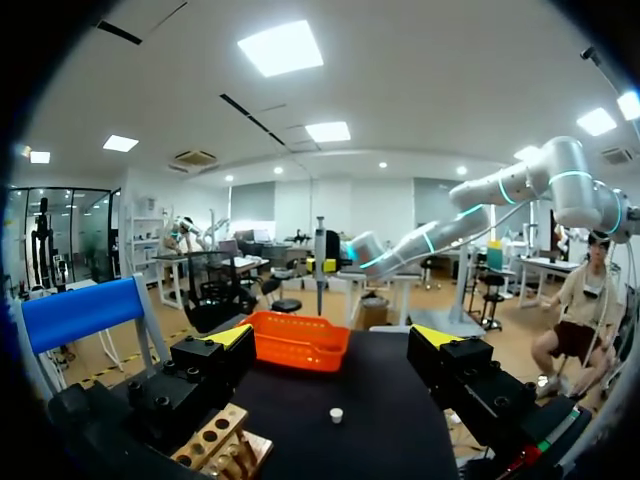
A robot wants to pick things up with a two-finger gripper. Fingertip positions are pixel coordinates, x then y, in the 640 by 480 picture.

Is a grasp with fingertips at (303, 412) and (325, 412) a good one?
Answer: No

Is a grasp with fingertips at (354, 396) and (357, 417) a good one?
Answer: No

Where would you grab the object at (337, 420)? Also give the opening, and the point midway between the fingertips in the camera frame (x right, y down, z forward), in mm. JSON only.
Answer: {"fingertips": [[325, 418], [347, 418]], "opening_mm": 41, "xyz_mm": [12, 311, 299]}

